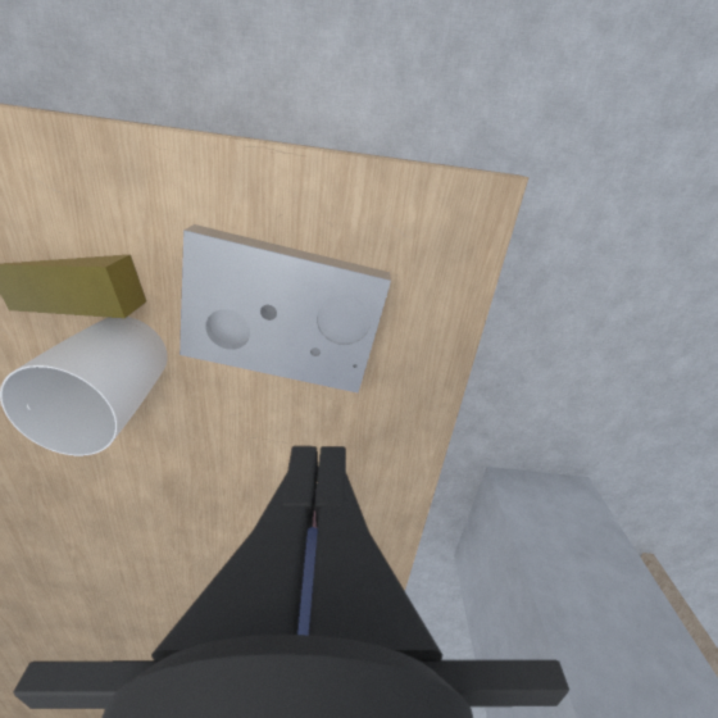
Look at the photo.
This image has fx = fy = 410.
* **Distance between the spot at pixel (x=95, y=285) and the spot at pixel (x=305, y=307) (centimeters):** 19.0
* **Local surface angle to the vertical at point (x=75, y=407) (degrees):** 3
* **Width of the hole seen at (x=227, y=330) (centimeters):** 4.4
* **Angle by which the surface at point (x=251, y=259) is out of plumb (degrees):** 90
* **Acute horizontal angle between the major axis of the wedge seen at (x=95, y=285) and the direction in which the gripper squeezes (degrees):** 6
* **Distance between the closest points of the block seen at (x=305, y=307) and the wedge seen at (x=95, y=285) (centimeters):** 4.4
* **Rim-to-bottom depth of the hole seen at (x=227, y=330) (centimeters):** 1.2
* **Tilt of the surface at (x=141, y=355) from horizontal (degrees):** 86
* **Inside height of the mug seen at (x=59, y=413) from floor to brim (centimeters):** 11.3
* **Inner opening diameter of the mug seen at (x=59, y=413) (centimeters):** 9.1
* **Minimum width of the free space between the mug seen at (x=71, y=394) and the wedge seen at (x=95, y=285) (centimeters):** 1.0
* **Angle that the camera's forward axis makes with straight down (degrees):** 29
